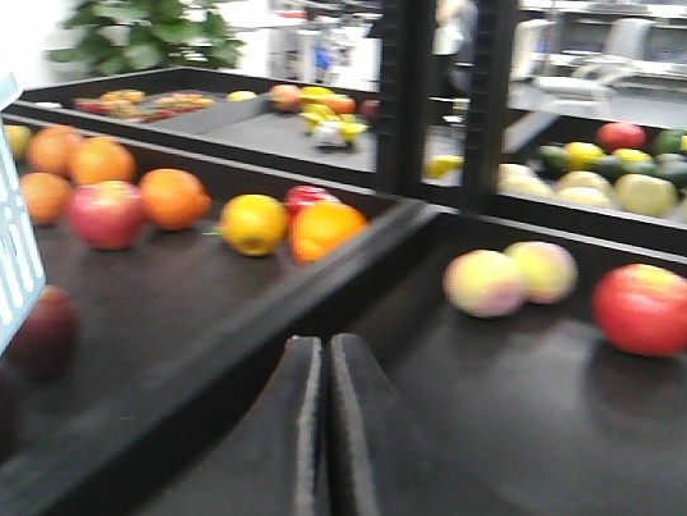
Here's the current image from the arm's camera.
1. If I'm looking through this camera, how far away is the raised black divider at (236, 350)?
526 millimeters
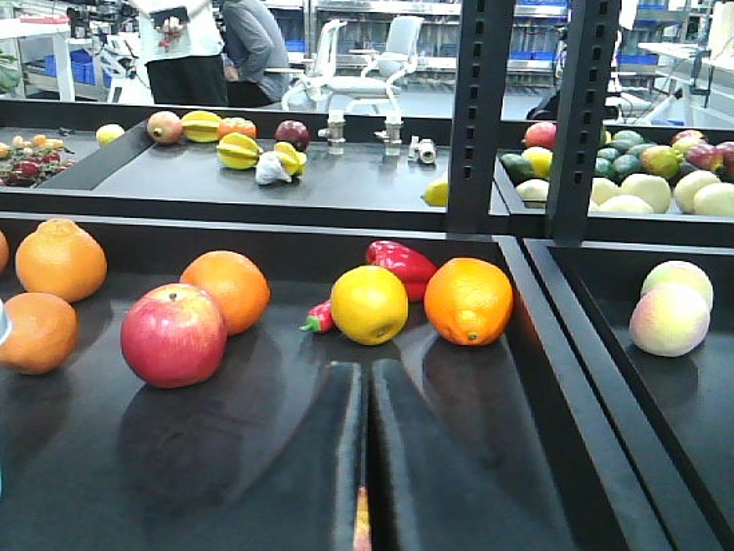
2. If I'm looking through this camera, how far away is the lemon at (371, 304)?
678 millimeters
